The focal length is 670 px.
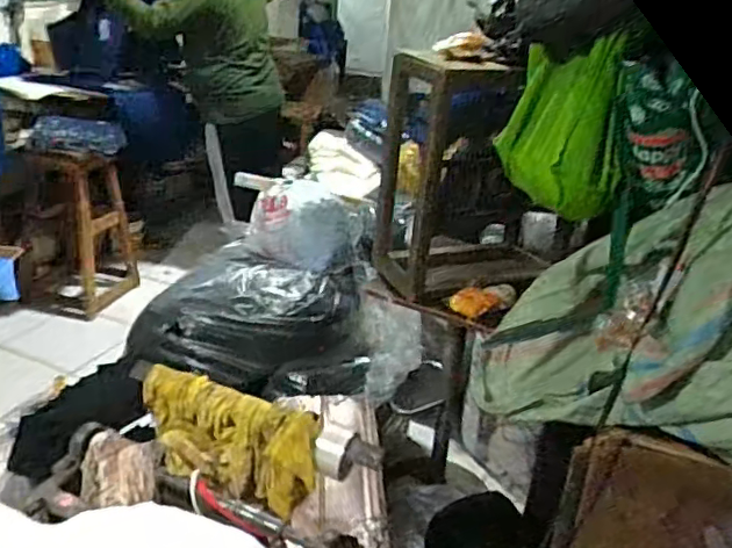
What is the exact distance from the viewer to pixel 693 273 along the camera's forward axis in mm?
1016

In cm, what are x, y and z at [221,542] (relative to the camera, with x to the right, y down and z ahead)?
(-20.6, 38.3, 94.9)

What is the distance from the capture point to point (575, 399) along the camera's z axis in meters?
1.237

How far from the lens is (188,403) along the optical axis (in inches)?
46.13

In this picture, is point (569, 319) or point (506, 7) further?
point (506, 7)

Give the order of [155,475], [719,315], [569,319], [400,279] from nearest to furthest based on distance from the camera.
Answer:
[719,315]
[155,475]
[569,319]
[400,279]

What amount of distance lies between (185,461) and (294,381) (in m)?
0.643

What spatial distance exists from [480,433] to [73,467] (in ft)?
4.611

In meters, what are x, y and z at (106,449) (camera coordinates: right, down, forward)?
(-0.429, 0.291, 1.100)

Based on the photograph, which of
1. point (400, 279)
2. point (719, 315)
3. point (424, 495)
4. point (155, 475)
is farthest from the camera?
point (424, 495)

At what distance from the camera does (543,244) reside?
1.888 m

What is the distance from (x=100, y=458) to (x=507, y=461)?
1.448 m

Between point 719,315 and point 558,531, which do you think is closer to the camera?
point 719,315

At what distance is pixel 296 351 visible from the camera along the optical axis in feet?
5.840

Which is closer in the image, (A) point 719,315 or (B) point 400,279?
(A) point 719,315

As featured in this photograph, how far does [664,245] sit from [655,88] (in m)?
0.254

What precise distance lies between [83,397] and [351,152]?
1.601 metres

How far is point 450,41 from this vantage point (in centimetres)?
155.0

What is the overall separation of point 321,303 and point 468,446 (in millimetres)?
839

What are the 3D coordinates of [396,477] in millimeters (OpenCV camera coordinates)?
(98, 648, 2117)

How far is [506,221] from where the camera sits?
6.405 feet

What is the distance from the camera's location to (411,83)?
5.029 feet

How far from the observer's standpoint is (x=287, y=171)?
2088 millimetres
